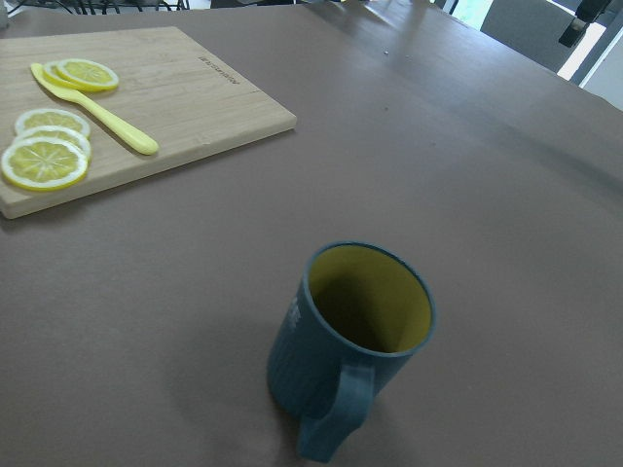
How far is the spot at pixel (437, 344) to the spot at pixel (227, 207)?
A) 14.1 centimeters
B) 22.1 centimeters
B) 22.1 centimeters
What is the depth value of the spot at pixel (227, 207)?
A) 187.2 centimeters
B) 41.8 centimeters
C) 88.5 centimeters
B) 41.8 centimeters
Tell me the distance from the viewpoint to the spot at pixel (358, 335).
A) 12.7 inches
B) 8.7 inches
A) 12.7 inches
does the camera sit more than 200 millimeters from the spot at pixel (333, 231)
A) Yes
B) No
A) Yes
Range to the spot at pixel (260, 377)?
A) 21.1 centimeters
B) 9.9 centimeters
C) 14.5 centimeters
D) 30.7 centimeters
D) 30.7 centimeters
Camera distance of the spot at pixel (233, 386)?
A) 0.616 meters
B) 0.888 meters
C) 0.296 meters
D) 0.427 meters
C) 0.296 meters
